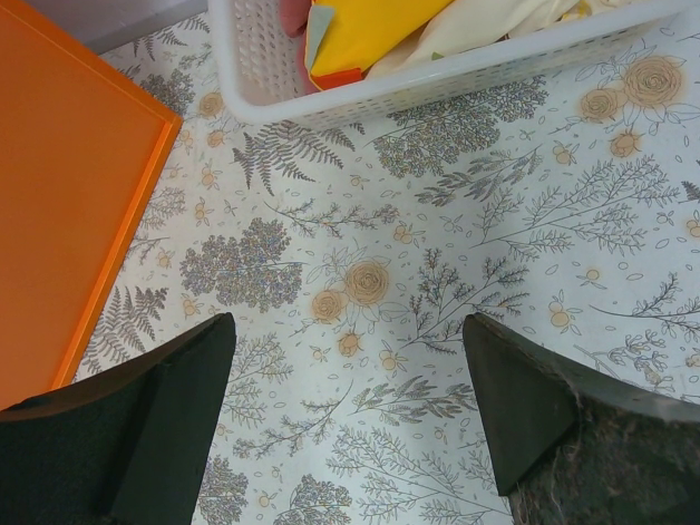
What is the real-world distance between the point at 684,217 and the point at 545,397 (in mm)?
320

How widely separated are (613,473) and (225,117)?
1.497 feet

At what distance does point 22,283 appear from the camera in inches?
14.68

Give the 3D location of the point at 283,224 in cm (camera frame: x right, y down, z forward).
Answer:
(-6.2, -3.6, 41.2)

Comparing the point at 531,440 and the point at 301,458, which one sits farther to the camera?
the point at 301,458

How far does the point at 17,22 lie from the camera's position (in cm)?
30.2

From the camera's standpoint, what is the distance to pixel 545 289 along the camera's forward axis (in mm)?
340

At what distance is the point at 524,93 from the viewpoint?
0.369 meters

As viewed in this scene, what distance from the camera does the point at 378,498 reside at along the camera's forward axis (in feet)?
1.146

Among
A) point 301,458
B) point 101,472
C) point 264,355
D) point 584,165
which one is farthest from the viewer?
point 264,355

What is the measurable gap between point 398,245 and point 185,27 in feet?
1.148

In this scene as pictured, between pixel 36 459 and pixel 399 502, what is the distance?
1.125ft

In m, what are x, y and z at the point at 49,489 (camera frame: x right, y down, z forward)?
(-0.042, 0.032, 0.060)

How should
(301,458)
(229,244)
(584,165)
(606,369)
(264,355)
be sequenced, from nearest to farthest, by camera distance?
(606,369)
(584,165)
(301,458)
(264,355)
(229,244)

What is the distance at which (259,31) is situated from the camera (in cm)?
36.8

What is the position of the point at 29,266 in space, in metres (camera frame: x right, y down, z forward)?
(-0.276, 0.004, 0.373)

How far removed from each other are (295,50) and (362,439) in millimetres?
359

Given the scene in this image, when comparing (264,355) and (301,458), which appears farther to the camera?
(264,355)

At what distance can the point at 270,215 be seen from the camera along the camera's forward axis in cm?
41.7

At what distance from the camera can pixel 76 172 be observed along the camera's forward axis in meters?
0.382

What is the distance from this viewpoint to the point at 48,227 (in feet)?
1.236

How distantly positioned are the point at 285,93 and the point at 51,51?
0.178 m

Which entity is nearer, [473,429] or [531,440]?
[531,440]
